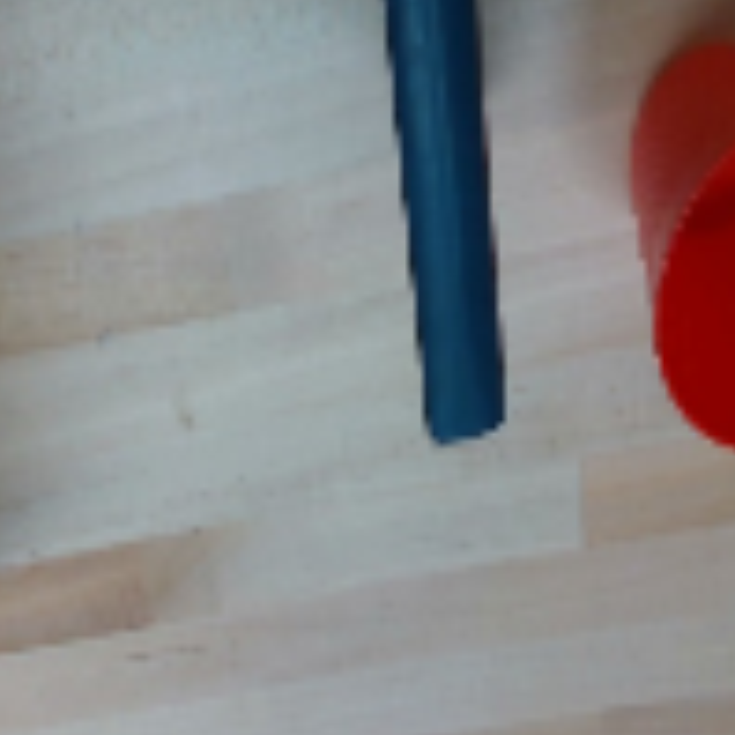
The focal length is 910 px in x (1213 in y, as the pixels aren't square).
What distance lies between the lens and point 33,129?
1.079 feet

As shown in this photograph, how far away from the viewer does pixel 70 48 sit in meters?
0.318

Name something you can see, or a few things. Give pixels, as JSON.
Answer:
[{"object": "book", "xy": [441, 174]}]

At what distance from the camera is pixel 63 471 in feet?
1.242

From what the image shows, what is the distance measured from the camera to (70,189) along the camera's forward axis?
0.336 metres

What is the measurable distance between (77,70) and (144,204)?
4.1cm

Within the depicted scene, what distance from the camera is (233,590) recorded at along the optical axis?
398 mm

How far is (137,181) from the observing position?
0.335 metres

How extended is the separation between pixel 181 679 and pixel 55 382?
12.0 centimetres

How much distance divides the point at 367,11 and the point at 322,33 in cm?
1.6

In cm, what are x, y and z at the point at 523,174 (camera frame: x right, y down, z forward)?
(5.6, -5.2, 32.9)

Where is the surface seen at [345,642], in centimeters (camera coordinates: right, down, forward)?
(-1.0, 9.1, 40.6)

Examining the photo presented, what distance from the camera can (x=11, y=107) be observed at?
0.326 meters

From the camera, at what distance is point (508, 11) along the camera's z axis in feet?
1.012

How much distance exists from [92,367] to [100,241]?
0.133 feet
